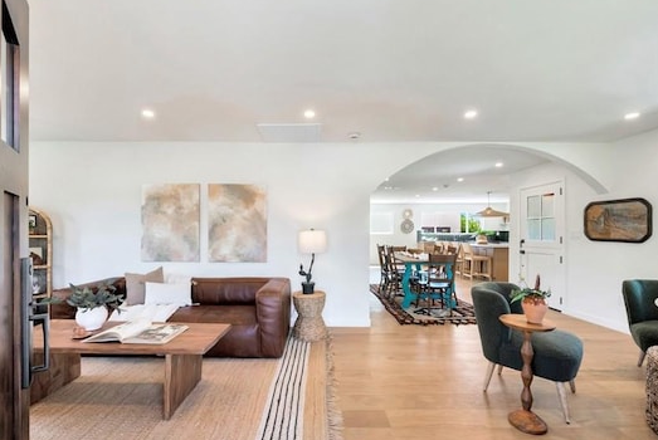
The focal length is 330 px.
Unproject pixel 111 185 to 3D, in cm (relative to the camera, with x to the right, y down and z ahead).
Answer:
(-283, -44, 421)

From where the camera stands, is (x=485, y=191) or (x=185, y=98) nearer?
(x=185, y=98)

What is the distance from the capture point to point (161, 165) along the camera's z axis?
13.9 feet

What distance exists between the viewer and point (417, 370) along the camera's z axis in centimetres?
299

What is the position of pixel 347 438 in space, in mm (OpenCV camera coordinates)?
(109, 1329, 1981)

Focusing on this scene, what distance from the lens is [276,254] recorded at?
429 centimetres

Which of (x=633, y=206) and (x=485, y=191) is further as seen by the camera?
(x=485, y=191)

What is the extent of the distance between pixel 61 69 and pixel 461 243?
33.8 ft

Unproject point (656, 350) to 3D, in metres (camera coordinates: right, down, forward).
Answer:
(2.21, 0.89, 2.33)

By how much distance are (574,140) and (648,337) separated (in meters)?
2.52

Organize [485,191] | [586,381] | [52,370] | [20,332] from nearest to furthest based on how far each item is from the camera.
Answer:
[20,332] < [52,370] < [586,381] < [485,191]

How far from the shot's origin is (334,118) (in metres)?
3.47

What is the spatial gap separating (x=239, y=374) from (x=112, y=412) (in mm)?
948

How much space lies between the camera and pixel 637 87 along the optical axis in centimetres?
287

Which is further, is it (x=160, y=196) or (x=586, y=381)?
(x=160, y=196)

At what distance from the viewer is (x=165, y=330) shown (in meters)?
2.45

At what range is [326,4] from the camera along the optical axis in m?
1.79

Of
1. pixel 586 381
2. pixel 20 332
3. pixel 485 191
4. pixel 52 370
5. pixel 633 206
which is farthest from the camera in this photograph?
pixel 485 191

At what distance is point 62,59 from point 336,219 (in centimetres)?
306

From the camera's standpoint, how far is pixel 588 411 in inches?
92.6

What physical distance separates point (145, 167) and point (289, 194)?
6.25 feet

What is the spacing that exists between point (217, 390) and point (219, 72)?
7.87 feet

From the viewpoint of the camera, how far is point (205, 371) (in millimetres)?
2806
